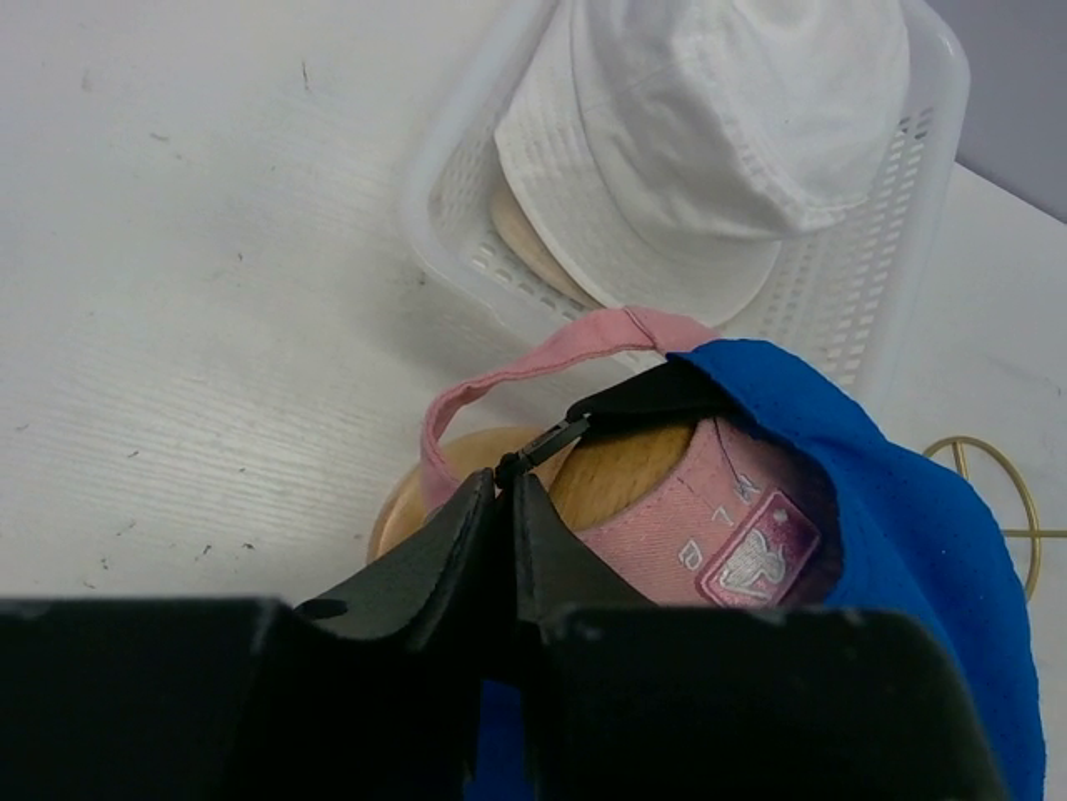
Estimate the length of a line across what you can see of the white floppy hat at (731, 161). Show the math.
Physical size ≈ 19.1 cm
Endpoints: (500, 161), (881, 161)
Size in pixels = 881 - 500 = 381 px
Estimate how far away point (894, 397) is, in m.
0.49
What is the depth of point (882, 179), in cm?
42.2
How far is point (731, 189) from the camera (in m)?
0.30
